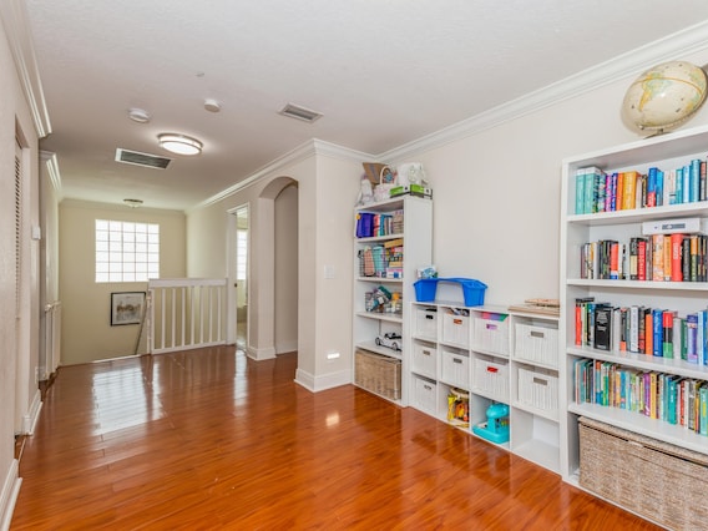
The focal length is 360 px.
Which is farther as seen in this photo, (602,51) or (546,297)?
(546,297)

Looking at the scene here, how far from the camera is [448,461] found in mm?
2202

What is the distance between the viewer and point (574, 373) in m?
2.03

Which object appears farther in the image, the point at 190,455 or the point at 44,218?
the point at 44,218

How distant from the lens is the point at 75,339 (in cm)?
685

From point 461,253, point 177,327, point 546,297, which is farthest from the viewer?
point 177,327

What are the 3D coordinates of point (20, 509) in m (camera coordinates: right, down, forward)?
(-1.64, 1.20, 1.81)

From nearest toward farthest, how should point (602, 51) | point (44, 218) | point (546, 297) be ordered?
point (602, 51) → point (546, 297) → point (44, 218)

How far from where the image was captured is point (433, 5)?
65.1 inches

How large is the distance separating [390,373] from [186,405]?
1.78m

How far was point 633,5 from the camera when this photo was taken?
5.30 feet

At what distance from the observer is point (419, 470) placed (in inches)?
83.2

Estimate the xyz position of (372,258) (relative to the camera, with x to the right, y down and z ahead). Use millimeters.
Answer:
(184, -66, 3514)

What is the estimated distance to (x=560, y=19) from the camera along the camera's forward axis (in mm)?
1721

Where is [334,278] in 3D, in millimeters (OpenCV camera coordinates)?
(-189, 133, 3626)

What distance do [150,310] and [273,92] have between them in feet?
12.6

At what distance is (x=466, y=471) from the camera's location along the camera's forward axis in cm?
210

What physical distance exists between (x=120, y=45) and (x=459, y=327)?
276 centimetres

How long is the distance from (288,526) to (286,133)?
2.90 meters

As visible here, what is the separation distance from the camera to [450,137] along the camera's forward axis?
307 cm

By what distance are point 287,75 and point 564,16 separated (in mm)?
1546

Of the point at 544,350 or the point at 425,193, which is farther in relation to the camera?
the point at 425,193

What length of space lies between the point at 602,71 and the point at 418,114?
3.97ft
